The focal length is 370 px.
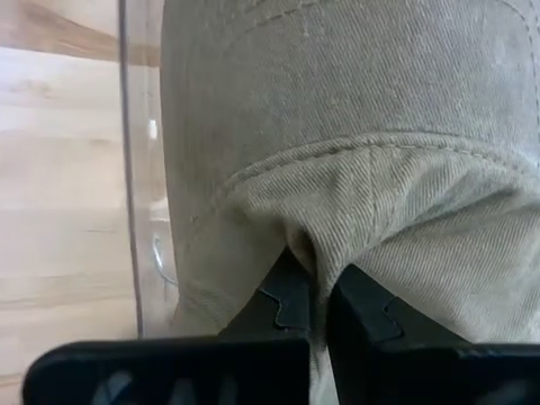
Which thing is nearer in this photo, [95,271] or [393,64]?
[393,64]

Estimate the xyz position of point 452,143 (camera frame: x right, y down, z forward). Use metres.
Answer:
(0.048, -0.015, 0.092)

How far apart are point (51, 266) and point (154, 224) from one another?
0.07 metres

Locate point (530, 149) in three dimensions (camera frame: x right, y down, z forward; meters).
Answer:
(0.075, -0.015, 0.100)

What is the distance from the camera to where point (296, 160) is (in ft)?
0.31

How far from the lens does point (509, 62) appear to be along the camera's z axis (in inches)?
3.89

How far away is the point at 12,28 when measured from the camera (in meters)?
0.18

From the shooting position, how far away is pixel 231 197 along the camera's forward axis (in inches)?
4.06

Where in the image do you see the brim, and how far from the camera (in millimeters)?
[381,68], 94 millimeters

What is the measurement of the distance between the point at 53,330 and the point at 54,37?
0.18 metres

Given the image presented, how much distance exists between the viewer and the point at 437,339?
58 millimetres

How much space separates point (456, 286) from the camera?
0.10 m

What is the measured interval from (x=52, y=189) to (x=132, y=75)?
8.1cm

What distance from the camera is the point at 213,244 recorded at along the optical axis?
113mm

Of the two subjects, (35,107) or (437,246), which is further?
(35,107)

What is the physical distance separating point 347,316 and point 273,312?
16 millimetres

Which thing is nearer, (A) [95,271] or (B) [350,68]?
(B) [350,68]

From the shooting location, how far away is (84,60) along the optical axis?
197 millimetres
